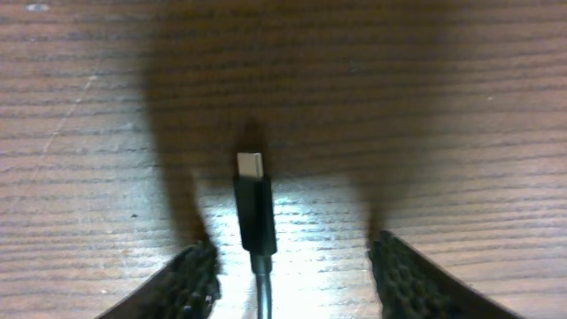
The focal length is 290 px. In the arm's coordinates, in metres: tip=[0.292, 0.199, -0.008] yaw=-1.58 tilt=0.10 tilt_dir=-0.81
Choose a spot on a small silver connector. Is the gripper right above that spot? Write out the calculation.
Small silver connector: pixel (251, 169)
Going straight down, the gripper lands at: (279, 256)
Gap right in the picture ~ -0.008 m
Gap up in the picture ~ 0.034 m
Picture right, in the arm's axes = (cos(yaw), sin(yaw)) = (cos(-1.58), sin(-1.58)) = (-0.009, -1.000)
Picture up, in the arm's axes = (-sin(yaw), cos(yaw)) = (1.000, -0.009)
Move = gap right * picture right + gap up * picture up = -0.008 * (-0.009, -1.000) + 0.034 * (1.000, -0.009) = (0.034, 0.008) m
Target = tip + move = (0.292, 0.199) + (0.034, 0.008) = (0.326, 0.207) m
Distance to move = sqrt(0.034**2 + 0.008**2) = 0.035 m
Lined up (within 0.02 m)? 0.035 >= 0.02, so no
